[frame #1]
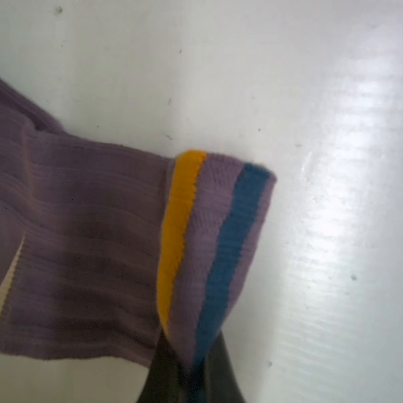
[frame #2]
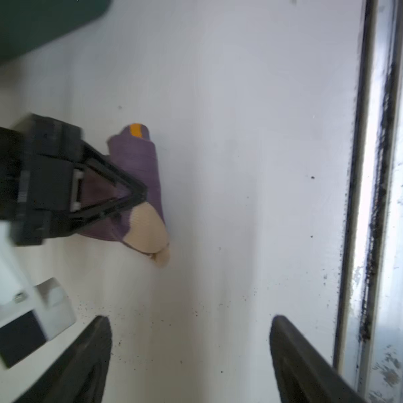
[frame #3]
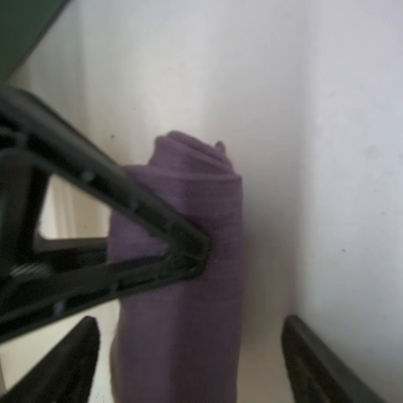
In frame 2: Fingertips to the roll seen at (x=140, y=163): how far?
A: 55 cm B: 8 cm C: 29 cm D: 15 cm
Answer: D
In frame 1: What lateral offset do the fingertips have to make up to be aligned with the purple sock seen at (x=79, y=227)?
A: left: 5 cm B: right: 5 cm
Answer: A
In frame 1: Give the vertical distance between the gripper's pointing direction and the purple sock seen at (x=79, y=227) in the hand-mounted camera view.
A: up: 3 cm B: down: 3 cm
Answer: A
